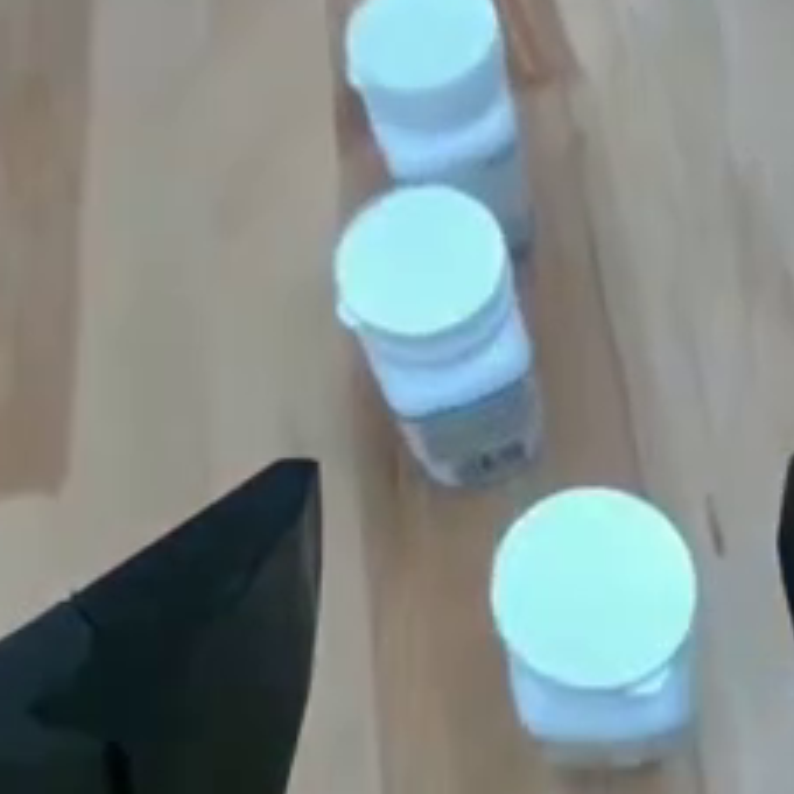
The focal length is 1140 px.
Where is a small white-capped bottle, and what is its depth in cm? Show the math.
Position in the image: (424, 274)
Edges: (369, 353), (519, 317)
Apparent size = √((519 - 369)² + (353 - 317)²) = 154 px
Physical size ≈ 3.6 cm
Distance = focal length × physical size / apparent size = 1140 × 3.6 / 154 = 26.6 cm
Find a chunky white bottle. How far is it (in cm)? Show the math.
Position in the image: (596, 564)
Edges: (498, 626), (690, 626)
Apparent size = 690 - 498 = 192 px
Physical size ≈ 3.6 cm
Distance = focal length × physical size / apparent size = 1140 × 3.6 / 192 = 21.4 cm
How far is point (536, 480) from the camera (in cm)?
31.8
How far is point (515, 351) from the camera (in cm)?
26.8
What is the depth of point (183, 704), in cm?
6.8
